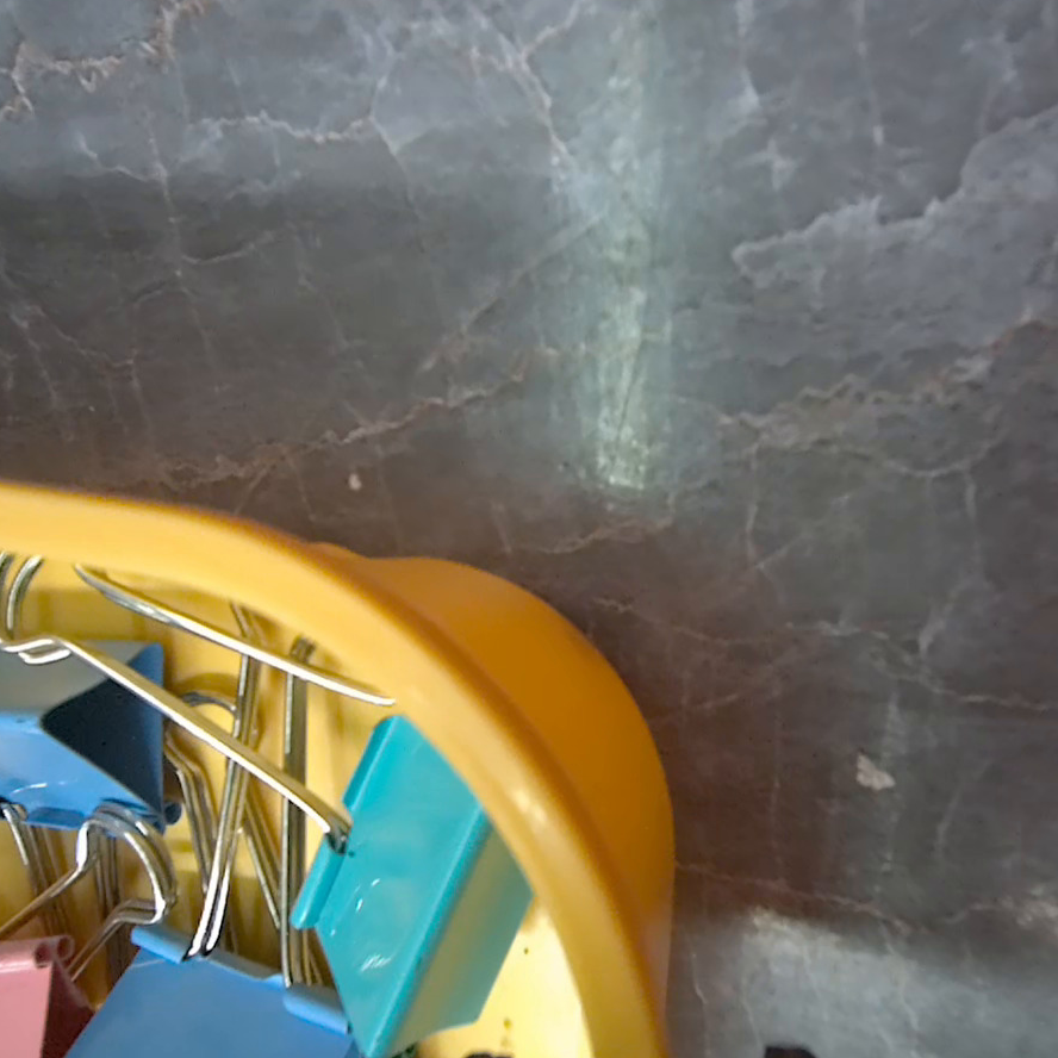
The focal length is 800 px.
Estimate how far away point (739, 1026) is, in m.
0.136
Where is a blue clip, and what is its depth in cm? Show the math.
Position in the image: (414, 904)
Edge pixels: (347, 787), (473, 1020)
Span in pixels = √((473 − 347)² + (1020 − 787)²) = 265 px
True span ≈ 3.9 cm
Depth = focal length × true span / span in pixels = 800 × 3.9 / 265 = 11.8 cm
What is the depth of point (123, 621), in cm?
14.8
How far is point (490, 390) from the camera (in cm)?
12.8
